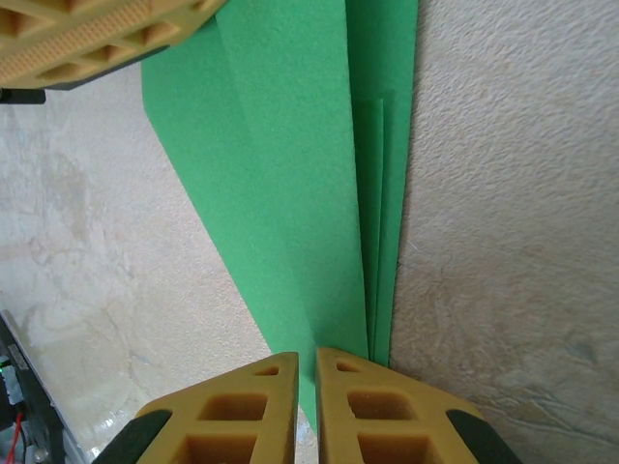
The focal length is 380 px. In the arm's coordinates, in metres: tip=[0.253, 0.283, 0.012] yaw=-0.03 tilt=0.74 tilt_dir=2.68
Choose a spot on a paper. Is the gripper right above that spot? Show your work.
Paper: at (290, 193)
Going straight down, the gripper lands at: (317, 362)
Gap right in the picture ≈ -0.002 m
Gap up in the picture ≈ 0.043 m
Picture right, in the arm's axes = (cos(yaw), sin(yaw)) = (cos(-0.03), sin(-0.03)) = (1.000, -0.030)
Picture up, in the arm's axes = (-sin(yaw), cos(yaw)) = (0.030, 1.000)
Move = gap right × picture right + gap up × picture up = -0.002 × (1.000, -0.030) + 0.043 × (0.030, 1.000) = (-0.001, 0.043) m
Target = tip + move = (0.253, 0.283) + (-0.001, 0.043) = (0.252, 0.326) m
Length of the move = √((-0.001)² + 0.043²) = 0.043 m
Lined up (within 0.02 m)? 0.043 ≥ 0.02, so no
